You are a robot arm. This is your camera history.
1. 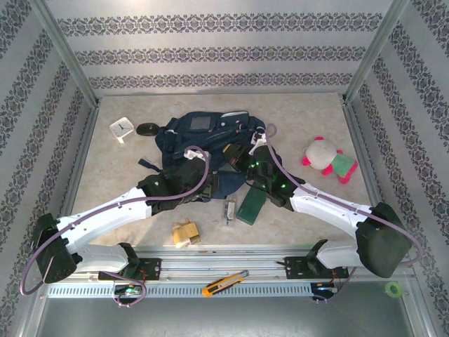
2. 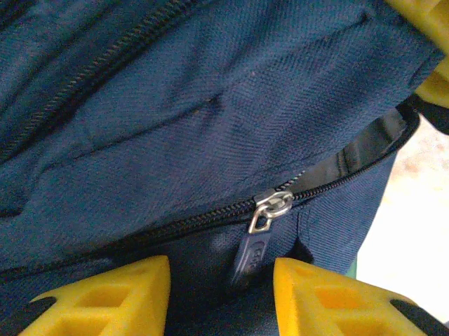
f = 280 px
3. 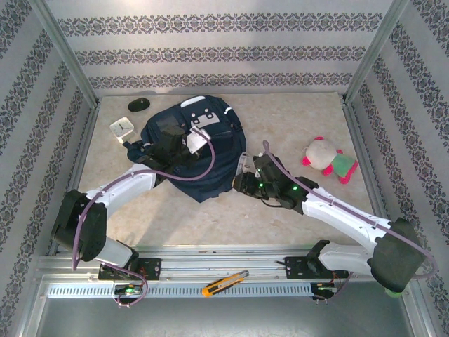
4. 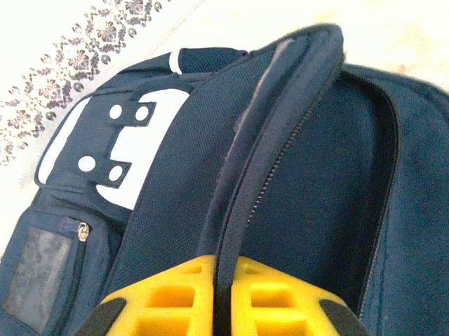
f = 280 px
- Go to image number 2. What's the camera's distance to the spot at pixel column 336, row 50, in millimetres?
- 70 mm
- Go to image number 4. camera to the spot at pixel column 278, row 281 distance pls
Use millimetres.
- 73 mm
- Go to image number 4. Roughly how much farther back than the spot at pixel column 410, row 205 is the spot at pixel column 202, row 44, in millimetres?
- 271 mm
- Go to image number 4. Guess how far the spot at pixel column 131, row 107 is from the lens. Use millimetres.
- 257 mm
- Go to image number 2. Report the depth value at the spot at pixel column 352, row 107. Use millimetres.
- 77 mm
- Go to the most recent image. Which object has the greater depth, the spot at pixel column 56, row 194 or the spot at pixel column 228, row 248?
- the spot at pixel column 56, row 194
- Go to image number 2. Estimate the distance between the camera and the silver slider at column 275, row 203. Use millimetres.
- 89 mm
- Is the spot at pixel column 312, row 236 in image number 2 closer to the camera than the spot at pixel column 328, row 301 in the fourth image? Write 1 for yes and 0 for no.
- 0
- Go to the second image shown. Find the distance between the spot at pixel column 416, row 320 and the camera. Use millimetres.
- 56 mm
